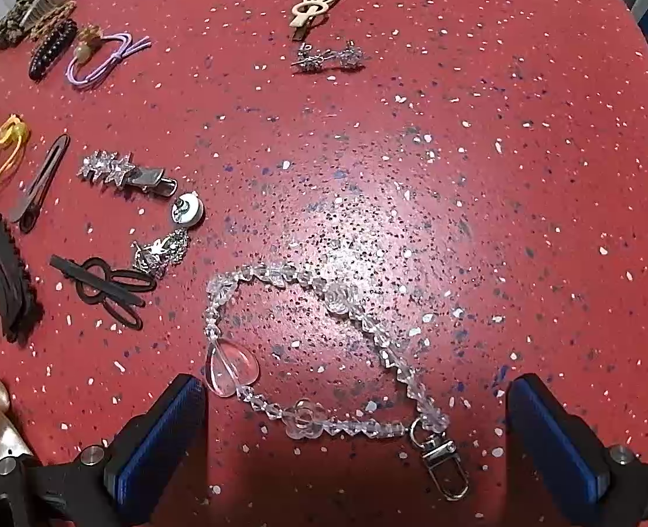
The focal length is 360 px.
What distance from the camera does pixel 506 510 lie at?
0.305ft

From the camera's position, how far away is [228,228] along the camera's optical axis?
131 millimetres

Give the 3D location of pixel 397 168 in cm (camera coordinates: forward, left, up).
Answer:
(13.2, -2.8, 3.6)

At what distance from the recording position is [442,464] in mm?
101

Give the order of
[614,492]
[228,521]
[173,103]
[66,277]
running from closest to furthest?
[614,492] → [228,521] → [66,277] → [173,103]

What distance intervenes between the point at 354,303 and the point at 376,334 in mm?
13

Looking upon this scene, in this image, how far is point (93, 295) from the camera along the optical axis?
0.420ft

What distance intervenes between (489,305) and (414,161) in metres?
0.061

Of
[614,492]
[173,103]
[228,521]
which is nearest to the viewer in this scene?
[614,492]

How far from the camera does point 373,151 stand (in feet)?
0.444

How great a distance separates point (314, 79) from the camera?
0.488 ft

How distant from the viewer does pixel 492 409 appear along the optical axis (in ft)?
0.344

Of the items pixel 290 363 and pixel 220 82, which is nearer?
pixel 290 363

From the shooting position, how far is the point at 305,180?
13.4 cm

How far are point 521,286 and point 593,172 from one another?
7.3cm

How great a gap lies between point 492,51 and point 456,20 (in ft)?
0.101

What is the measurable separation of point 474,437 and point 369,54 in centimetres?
16.9

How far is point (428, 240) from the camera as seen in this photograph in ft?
0.405

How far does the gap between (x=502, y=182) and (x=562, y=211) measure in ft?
0.095

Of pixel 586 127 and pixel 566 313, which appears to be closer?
pixel 566 313

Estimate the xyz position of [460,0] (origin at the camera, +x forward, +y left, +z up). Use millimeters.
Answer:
(165, -78, 162)

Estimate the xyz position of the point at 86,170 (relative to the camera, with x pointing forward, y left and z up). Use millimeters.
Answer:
(140, 114, 44)

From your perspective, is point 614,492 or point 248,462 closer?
point 614,492
